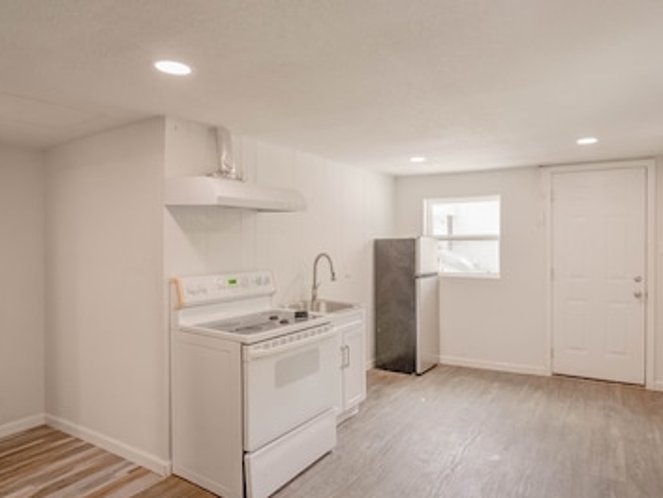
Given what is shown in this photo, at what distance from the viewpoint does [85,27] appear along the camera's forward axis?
169 cm

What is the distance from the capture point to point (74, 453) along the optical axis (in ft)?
10.6

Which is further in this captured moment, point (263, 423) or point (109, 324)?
point (109, 324)

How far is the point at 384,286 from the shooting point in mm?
4736

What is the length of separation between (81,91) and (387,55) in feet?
5.54

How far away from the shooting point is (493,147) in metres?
3.48

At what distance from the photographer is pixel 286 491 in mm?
2552

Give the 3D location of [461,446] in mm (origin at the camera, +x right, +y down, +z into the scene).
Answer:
(987, 1459, 2910)

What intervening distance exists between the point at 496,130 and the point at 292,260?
2.10m

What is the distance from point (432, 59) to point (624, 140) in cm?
236

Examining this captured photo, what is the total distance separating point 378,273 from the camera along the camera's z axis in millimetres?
4815

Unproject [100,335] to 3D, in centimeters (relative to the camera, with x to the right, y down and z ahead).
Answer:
(-170, 66, 332)

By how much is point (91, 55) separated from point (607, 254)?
453 centimetres

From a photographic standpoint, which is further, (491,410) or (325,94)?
(491,410)

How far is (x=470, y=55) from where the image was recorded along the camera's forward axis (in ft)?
5.68

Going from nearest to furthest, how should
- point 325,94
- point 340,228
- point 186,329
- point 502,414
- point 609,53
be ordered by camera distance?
point 609,53 → point 325,94 → point 186,329 → point 502,414 → point 340,228

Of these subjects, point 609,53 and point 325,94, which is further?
point 325,94

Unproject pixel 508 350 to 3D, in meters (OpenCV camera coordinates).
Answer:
(2.09, 1.18, 4.50)

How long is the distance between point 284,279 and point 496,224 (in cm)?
264

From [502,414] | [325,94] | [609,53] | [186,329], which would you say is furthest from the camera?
[502,414]

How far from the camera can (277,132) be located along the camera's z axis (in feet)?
10.5

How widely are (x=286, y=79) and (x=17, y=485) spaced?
9.91 ft

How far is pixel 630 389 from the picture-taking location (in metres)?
3.74
